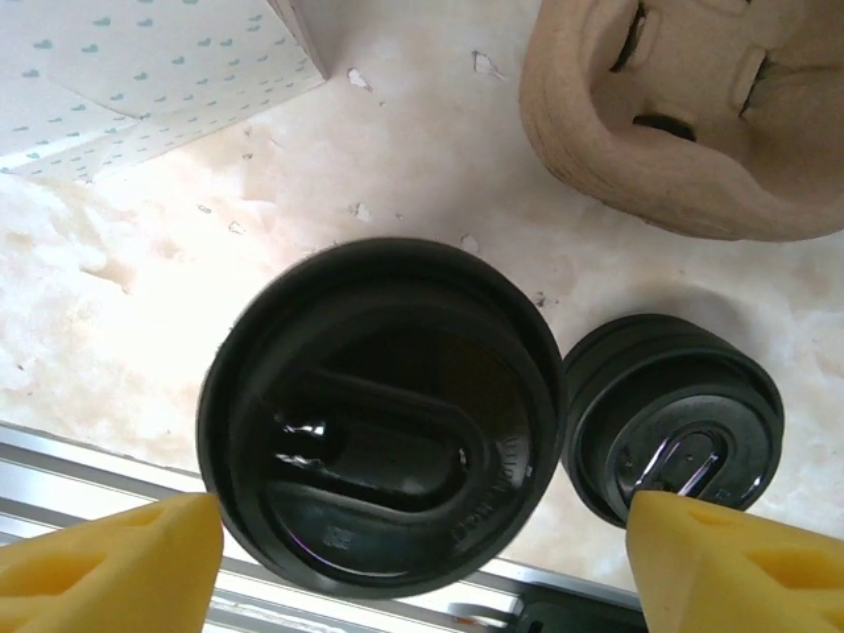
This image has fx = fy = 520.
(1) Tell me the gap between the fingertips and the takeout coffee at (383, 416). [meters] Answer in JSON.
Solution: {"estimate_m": 0.027}
